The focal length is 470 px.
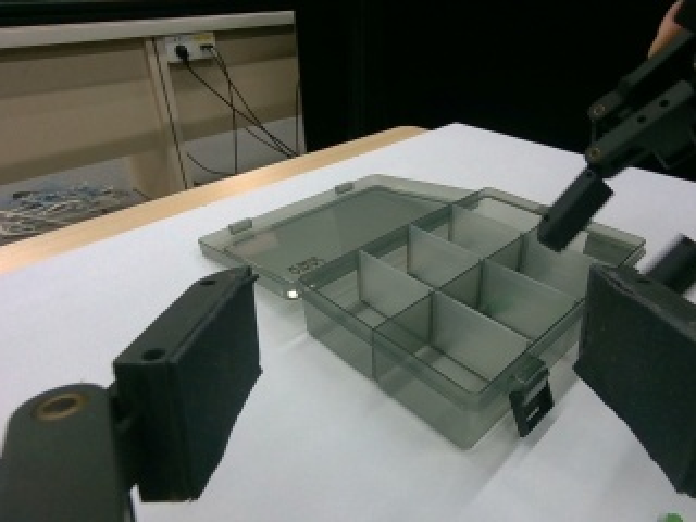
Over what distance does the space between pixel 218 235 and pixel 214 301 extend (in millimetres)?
332

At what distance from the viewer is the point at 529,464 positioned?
0.698 ft

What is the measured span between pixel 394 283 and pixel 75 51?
140.3 cm

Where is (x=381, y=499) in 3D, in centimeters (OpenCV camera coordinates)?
(1.5, 10.3, 20.3)

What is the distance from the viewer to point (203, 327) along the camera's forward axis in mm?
77

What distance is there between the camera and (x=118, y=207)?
1849 mm

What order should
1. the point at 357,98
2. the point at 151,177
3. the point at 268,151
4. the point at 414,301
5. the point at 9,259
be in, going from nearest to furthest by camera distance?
1. the point at 414,301
2. the point at 9,259
3. the point at 357,98
4. the point at 151,177
5. the point at 268,151

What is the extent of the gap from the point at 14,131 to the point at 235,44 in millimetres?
687

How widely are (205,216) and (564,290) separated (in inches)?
12.38

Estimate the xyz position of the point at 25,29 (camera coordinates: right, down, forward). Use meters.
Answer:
(-0.804, -0.579, 1.233)

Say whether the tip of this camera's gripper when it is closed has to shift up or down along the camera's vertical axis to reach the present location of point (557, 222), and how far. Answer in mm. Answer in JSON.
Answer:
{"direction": "up", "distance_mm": 26}

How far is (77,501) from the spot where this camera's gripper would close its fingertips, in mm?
80

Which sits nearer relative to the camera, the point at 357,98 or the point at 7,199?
the point at 357,98

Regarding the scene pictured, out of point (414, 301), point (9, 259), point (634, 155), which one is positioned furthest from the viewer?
point (9, 259)

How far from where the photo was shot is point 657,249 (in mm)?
374

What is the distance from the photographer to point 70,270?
1.216 feet

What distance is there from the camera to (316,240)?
0.40 metres

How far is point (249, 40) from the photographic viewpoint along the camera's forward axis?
159.5 cm

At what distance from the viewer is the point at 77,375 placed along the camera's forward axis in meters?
0.28

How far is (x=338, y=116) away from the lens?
54.96 inches

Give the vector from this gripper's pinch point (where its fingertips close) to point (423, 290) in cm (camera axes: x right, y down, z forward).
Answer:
(2.6, 1.0, 15.8)

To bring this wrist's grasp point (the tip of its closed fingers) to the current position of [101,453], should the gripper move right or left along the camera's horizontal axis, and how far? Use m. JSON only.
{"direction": "left", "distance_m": 0.046}

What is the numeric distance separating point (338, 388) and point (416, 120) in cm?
107.4

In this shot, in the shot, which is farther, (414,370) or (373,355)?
(373,355)

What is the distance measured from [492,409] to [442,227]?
0.556 feet

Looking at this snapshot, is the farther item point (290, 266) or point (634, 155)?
point (290, 266)

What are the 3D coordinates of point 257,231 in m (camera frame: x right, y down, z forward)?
(-0.076, -0.025, 0.409)
